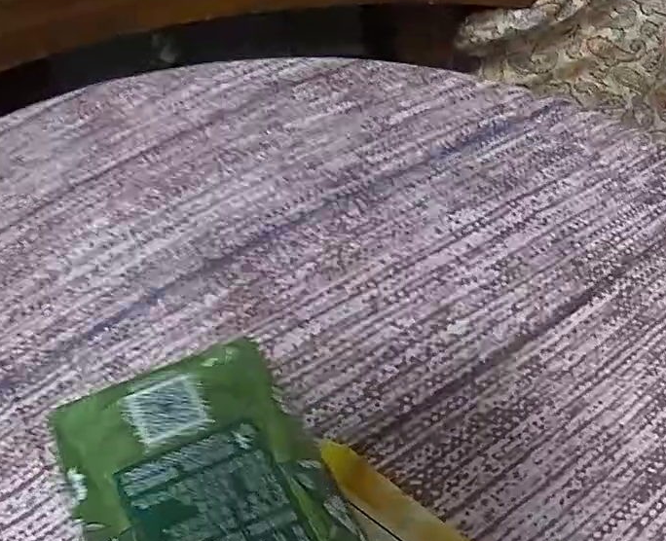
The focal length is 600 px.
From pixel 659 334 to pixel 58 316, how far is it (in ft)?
0.672

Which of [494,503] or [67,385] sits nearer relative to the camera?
[494,503]

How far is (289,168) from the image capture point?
23.7 centimetres

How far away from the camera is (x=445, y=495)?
145mm

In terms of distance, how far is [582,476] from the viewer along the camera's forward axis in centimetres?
14.7

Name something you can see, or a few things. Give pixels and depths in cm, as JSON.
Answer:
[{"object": "purple woven table mat", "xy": [276, 241], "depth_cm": 21.0}, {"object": "wooden counter", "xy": [178, 8], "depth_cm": 45.4}]

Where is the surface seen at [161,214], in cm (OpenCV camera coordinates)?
(-6.5, -2.3, 22.4)

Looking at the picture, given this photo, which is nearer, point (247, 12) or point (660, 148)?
point (660, 148)

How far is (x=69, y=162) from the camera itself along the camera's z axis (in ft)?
0.843

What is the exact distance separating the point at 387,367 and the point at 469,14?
0.425m

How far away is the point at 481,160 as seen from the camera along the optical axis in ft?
0.782

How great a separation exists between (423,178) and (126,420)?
16.2 cm

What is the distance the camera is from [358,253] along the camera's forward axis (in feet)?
0.670

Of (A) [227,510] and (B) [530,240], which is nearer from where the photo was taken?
(A) [227,510]

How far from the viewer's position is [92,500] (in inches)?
3.48

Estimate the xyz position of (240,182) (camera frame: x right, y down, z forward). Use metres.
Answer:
(-0.036, -0.036, 0.234)

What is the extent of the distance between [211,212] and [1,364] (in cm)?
9.4

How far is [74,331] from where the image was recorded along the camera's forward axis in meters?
0.188
